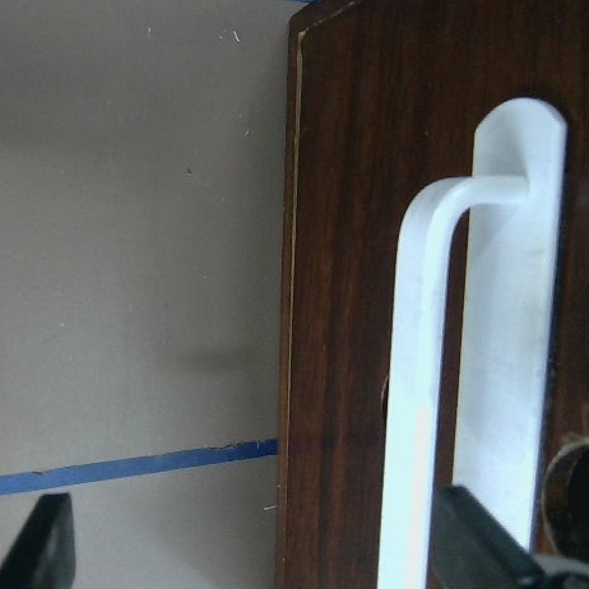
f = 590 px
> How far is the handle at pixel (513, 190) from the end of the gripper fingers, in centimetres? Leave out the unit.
10.7
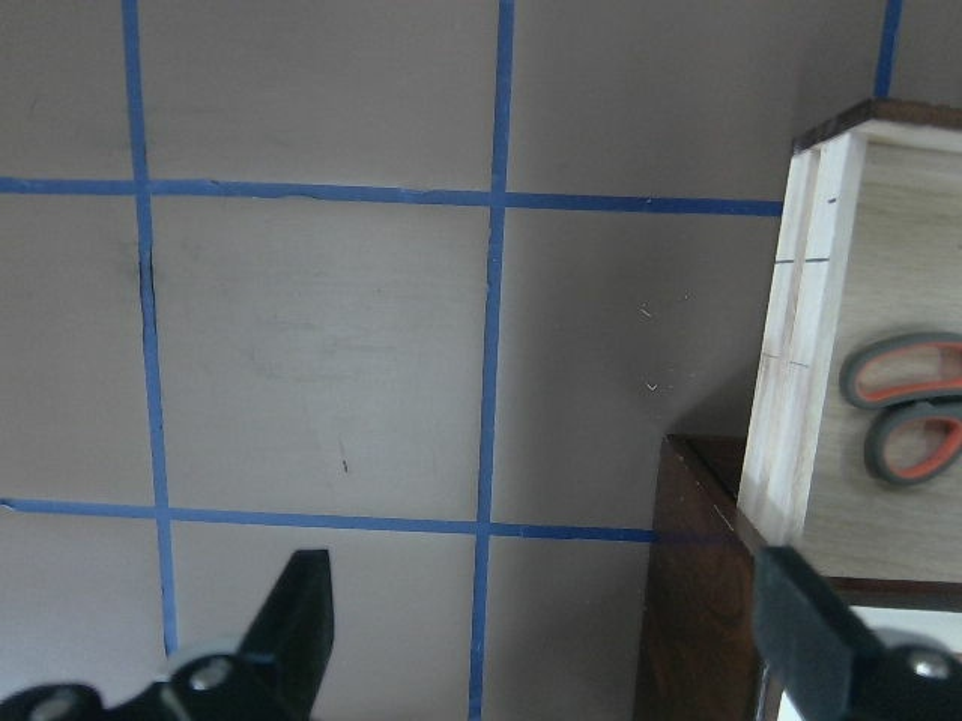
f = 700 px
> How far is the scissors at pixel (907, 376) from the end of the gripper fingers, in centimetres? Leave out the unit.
28.1
